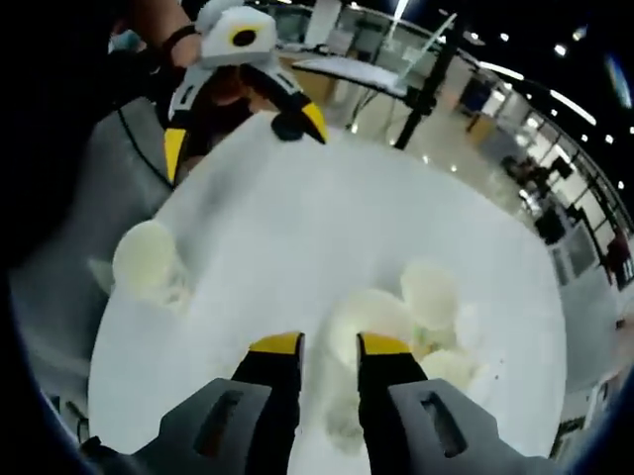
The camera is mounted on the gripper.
(1) Estimate the camera's range to the spot at pixel (392,264). Report lengths in cm. Format: JSON
Solution: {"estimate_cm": 28.5}
(2) Estimate the camera's range to the spot at pixel (368,299). Report lengths in cm. Format: JSON
Solution: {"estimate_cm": 15.9}
(3) Estimate the camera's range to the spot at pixel (193,273). Report lengths in cm. Format: JSON
Solution: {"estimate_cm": 20.8}
(4) Estimate the camera's range to the spot at pixel (490,138). Report lengths in cm. Format: JSON
Solution: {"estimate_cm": 306.8}
(5) Estimate the camera's range to the spot at pixel (212,323). Report lengths in cm. Format: JSON
Solution: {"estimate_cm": 18.7}
(6) Estimate the camera's range to the spot at pixel (313,121). Report lengths in cm. Format: JSON
Solution: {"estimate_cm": 19.2}
